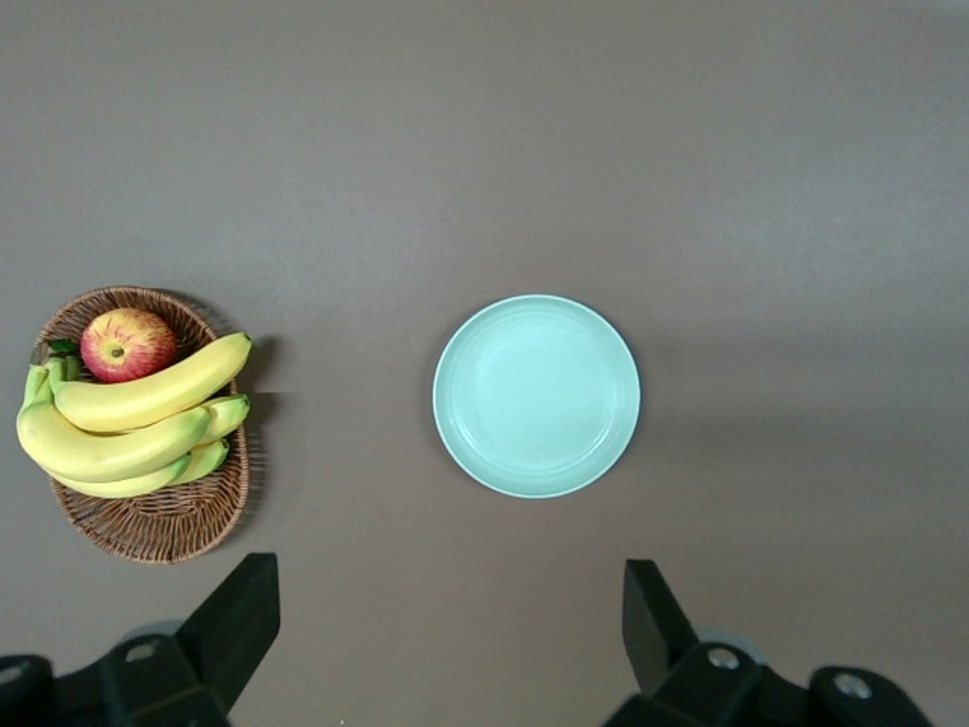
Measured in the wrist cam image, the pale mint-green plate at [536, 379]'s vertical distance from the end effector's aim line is 1.6 centimeters up.
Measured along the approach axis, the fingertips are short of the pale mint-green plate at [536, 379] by 42.2 centimeters.
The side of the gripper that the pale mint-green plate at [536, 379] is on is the right.
